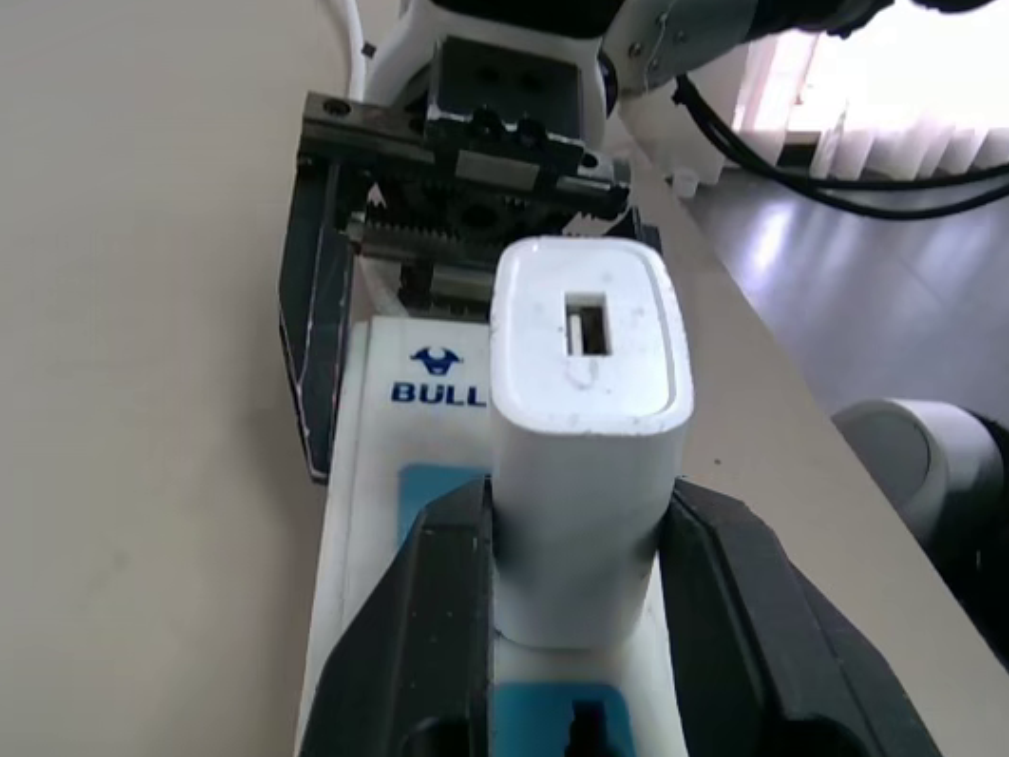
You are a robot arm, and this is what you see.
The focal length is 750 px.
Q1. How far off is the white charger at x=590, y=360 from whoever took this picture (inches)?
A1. Roughly 3.5 inches.

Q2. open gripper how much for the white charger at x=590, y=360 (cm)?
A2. About 2.1 centimeters.

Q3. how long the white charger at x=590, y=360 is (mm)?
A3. I'd say 58 millimeters.

